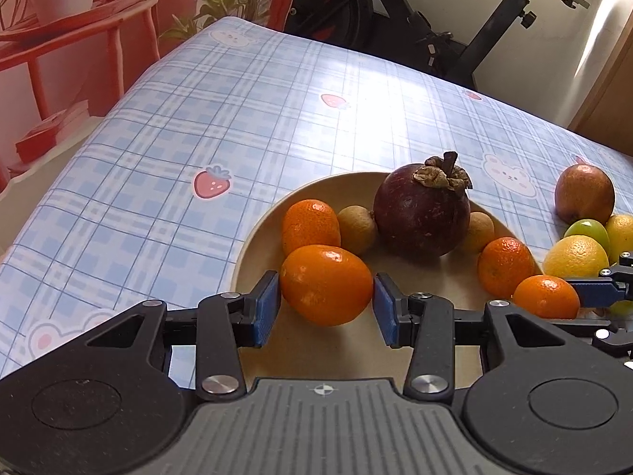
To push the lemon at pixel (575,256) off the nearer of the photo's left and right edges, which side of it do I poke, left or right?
left

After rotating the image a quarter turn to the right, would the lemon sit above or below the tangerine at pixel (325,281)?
below

